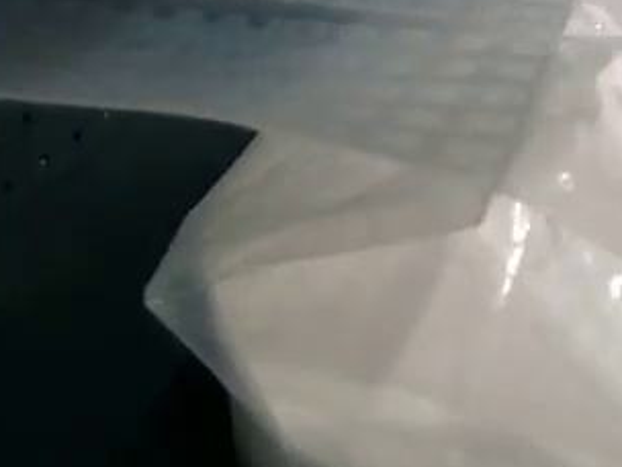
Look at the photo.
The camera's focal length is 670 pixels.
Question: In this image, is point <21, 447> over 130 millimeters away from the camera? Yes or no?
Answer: yes

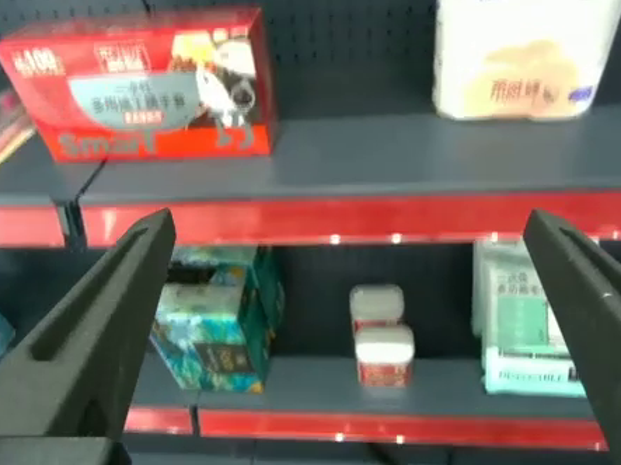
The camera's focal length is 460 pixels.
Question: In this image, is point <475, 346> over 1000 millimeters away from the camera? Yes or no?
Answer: no

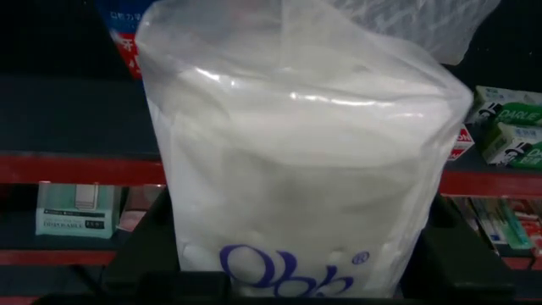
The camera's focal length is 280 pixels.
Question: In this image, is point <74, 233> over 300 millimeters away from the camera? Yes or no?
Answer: yes

